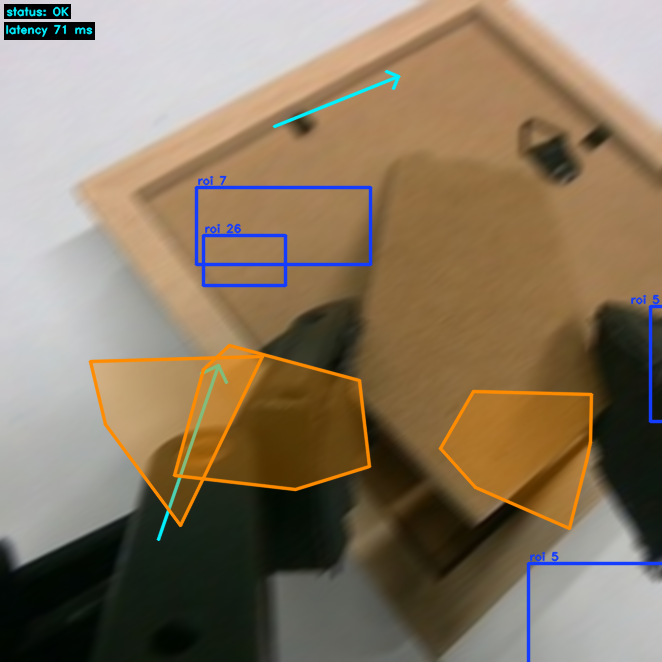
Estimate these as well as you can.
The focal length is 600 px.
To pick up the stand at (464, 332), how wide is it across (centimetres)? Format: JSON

{"estimate_cm": 4}

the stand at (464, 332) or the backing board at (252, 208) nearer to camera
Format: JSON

{"estimate": "stand"}

